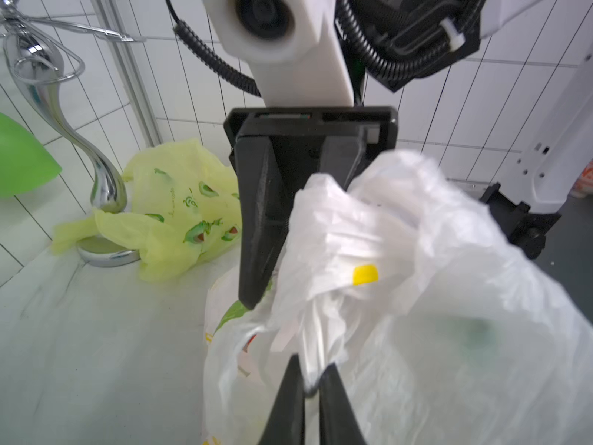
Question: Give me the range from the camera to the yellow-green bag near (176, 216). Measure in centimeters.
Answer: Close to 40.9cm.

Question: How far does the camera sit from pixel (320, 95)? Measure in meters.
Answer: It's about 0.122m away.

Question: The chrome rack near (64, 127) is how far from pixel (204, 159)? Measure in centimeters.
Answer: approx 18.8cm

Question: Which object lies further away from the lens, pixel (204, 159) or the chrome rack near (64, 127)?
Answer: Farther: pixel (204, 159)

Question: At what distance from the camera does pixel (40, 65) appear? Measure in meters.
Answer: About 0.305m from the camera.

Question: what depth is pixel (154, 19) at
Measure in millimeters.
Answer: It's 525mm away.

